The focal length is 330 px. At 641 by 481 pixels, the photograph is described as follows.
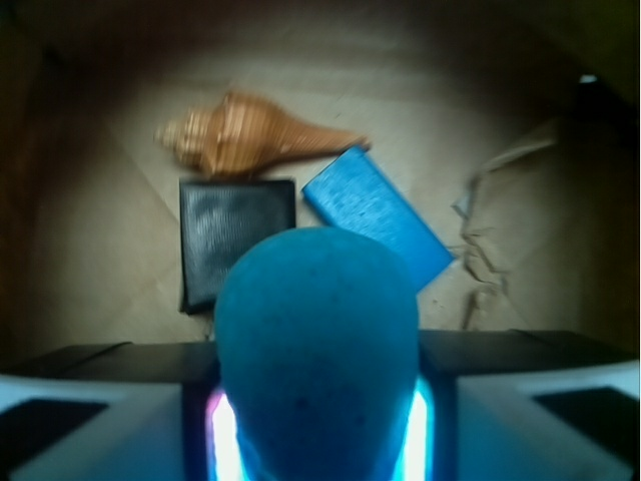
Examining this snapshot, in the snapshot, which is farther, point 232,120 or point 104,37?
point 104,37

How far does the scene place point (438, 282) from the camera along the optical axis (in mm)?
142

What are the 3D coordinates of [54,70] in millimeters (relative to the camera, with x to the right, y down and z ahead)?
(-120, -84, 146)

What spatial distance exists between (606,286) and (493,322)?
0.054 m

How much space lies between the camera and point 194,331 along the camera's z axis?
0.140m

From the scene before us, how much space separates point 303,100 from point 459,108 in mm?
70

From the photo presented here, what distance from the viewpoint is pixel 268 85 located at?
0.147 metres

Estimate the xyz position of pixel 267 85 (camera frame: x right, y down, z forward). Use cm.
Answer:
(-1.7, -7.2, 14.7)

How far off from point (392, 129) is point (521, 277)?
0.086 metres

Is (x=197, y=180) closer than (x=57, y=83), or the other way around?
(x=197, y=180)

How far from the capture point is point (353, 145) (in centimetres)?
13.3

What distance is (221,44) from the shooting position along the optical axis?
146 millimetres

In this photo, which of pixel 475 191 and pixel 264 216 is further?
pixel 475 191

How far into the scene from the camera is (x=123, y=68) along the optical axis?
148 millimetres

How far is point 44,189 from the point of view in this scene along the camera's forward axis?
14.4 centimetres

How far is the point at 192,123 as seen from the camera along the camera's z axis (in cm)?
12.1

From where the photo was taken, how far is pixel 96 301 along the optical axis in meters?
0.141

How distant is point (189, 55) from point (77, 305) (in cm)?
12.3

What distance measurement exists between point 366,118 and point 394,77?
23 mm

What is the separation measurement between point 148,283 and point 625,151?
0.701ft

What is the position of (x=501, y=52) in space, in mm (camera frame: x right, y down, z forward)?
(86, -85, 137)
